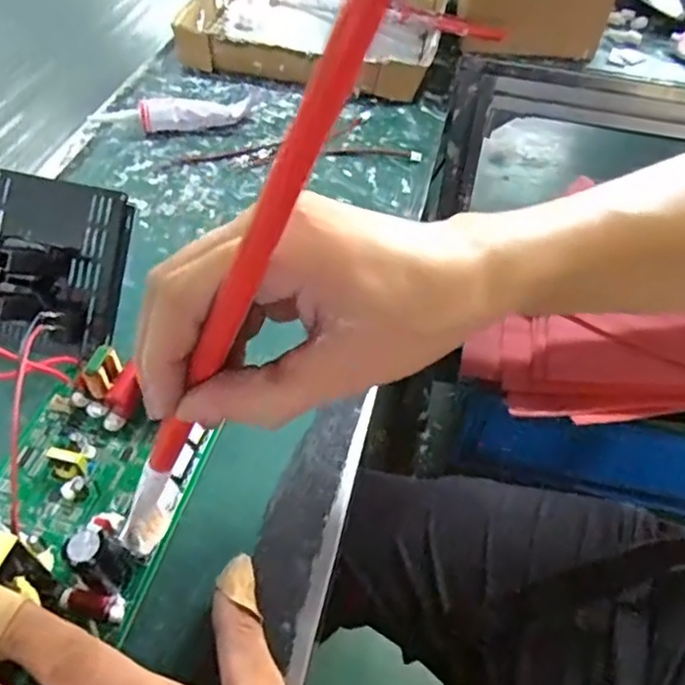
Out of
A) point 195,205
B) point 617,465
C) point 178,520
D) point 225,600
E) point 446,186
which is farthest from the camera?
point 617,465

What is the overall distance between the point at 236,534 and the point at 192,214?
0.24 m

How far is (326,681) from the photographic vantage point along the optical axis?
2.989 ft

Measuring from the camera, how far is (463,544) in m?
0.49

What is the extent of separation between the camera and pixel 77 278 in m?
0.35

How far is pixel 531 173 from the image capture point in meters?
1.90

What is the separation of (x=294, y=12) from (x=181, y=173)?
0.31m

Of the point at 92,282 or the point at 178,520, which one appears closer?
the point at 178,520

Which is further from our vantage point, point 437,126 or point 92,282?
point 437,126

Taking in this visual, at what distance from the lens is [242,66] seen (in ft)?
1.87

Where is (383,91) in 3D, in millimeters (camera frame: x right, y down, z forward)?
(38, -230, 552)

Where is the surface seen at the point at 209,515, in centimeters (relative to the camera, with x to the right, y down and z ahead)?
(-6.6, 8.5, 31.4)

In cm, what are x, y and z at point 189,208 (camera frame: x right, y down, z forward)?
(-11.2, -9.9, 45.3)

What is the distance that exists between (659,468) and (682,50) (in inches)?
27.83

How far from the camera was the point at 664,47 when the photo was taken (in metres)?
0.63

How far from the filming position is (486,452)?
1.09 meters

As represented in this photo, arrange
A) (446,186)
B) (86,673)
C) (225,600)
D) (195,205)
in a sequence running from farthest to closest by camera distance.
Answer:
(446,186)
(195,205)
(225,600)
(86,673)

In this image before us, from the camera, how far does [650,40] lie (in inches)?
25.16

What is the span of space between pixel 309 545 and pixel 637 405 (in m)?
0.68

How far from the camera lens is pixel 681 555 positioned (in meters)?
0.42

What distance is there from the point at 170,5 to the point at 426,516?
153.1cm

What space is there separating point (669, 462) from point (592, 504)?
67.1 cm

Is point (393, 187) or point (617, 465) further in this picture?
point (617, 465)
